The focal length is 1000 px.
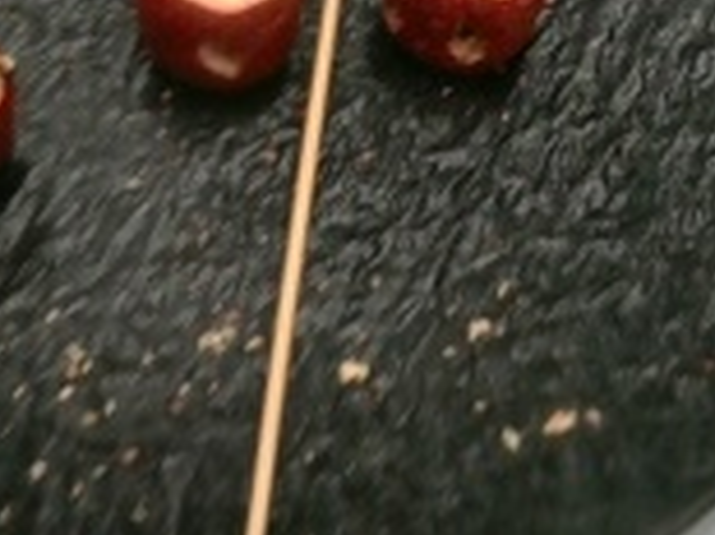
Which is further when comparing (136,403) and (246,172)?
(246,172)

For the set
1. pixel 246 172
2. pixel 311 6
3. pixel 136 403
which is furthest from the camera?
pixel 311 6

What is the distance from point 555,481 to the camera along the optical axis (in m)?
0.152

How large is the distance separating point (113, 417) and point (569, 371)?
0.239 ft

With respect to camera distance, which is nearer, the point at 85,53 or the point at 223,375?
the point at 223,375

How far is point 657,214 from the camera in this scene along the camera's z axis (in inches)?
7.33

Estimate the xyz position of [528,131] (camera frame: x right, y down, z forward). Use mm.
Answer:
(30, -25, 197)

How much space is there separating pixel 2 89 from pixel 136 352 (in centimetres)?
5.1

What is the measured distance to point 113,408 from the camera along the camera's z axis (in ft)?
0.503

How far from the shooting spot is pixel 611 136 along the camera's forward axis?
0.645 feet

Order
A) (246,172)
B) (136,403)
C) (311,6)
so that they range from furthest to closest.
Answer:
(311,6), (246,172), (136,403)

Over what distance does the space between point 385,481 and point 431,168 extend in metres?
0.064

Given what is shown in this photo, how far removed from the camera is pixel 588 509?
14.9 centimetres

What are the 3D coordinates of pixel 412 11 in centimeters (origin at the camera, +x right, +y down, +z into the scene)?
(0.9, -4.6, 19.3)

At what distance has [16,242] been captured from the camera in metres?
0.168

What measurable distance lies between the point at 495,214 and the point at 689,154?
1.41 inches

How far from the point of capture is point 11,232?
0.557 ft

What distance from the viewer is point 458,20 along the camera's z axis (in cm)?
19.1

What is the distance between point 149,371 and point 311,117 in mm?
55

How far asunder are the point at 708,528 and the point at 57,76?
141mm

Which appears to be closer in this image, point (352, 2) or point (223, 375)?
point (223, 375)

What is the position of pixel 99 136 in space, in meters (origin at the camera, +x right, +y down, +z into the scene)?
(-0.048, -0.025, 0.185)

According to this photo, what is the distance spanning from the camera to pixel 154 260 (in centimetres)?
17.2
